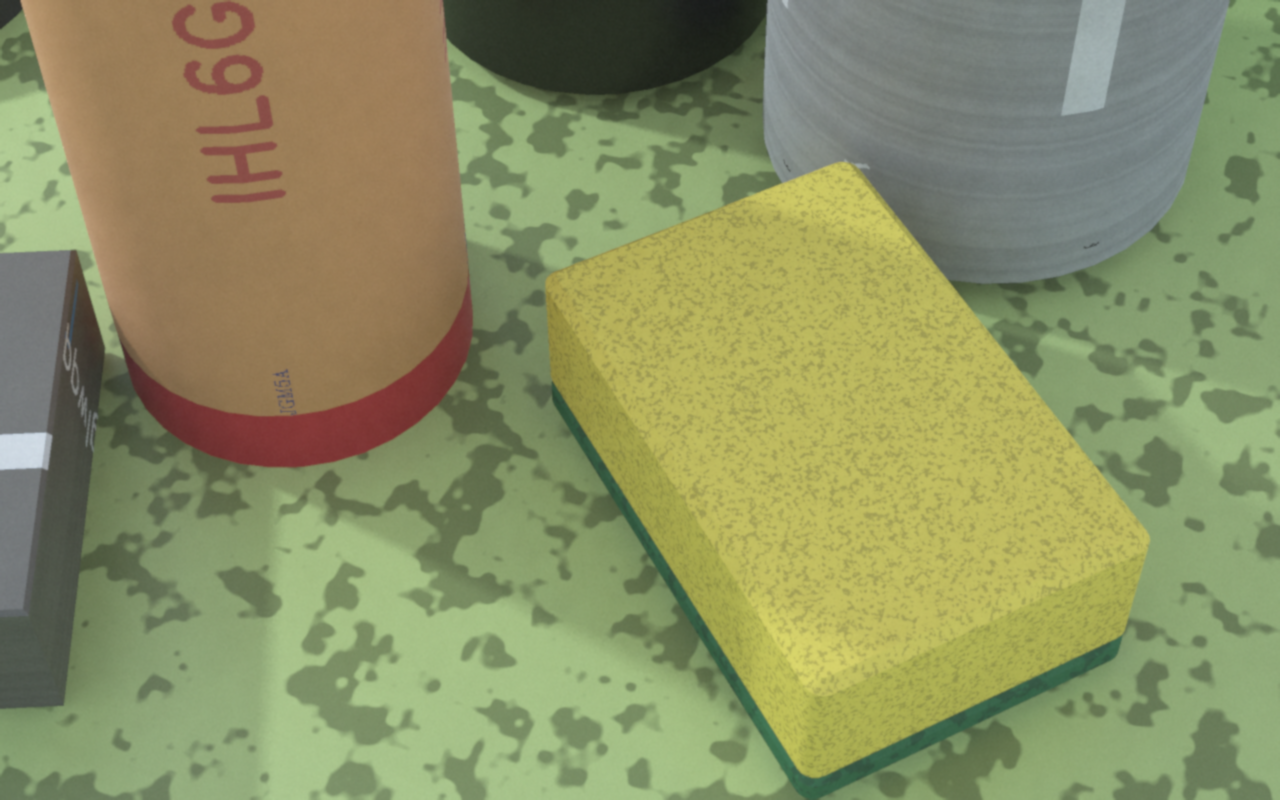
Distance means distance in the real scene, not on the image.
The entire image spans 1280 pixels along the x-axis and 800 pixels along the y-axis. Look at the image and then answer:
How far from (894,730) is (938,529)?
0.032 metres

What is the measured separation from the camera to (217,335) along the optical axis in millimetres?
384

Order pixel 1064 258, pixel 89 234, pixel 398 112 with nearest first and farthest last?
pixel 398 112 < pixel 89 234 < pixel 1064 258

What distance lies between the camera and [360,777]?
37.4 centimetres

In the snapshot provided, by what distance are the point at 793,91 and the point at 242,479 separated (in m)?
0.121

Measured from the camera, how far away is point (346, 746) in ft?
1.238

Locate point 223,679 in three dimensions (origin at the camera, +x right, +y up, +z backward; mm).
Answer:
(-69, -46, -385)

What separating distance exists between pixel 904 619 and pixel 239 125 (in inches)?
4.86

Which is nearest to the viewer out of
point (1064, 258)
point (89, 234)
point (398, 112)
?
point (398, 112)

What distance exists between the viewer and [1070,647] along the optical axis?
37.3 centimetres

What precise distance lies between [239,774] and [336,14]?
12.3 cm

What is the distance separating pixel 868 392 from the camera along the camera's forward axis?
1.239 ft

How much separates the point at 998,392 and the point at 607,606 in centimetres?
7.5

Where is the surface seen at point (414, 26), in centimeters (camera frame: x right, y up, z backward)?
(-3.4, 5.7, -35.5)

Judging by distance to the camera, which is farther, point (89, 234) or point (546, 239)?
point (546, 239)

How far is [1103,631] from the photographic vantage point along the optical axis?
37.5 cm

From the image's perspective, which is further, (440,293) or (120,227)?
(440,293)

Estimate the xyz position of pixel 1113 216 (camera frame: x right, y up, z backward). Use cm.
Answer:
(8.6, 3.3, -42.3)

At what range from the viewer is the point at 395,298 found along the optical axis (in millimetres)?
390

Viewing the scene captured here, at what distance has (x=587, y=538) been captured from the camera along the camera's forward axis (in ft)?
1.320

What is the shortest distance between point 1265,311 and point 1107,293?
0.095 ft

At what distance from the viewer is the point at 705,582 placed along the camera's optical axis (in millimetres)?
373

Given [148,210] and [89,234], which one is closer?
[148,210]
